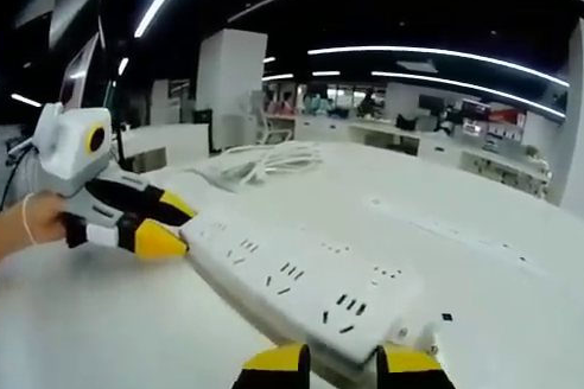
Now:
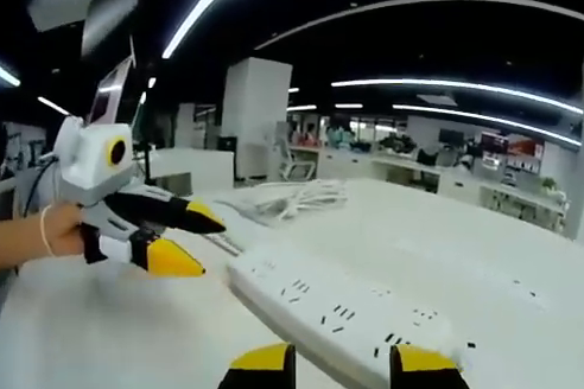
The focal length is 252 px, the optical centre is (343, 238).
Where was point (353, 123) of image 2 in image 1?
[330, 91]
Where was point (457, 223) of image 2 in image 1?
[434, 184]
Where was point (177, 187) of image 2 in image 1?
[152, 162]
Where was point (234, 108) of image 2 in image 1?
[208, 81]
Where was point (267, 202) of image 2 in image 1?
[236, 166]
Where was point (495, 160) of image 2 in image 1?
[476, 127]
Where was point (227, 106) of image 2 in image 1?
[201, 79]
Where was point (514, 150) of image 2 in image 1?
[496, 117]
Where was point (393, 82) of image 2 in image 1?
[372, 49]
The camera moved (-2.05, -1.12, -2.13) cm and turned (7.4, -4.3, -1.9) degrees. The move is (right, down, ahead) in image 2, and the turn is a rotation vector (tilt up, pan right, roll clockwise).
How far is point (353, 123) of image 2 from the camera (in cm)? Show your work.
Same point in image 1: (330, 91)
Lens distortion: too large to triangulate
Estimated depth ≈ 476.9 cm
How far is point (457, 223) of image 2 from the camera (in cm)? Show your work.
Same point in image 1: (434, 184)
Lens distortion: too large to triangulate
Estimated depth ≈ 55.1 cm
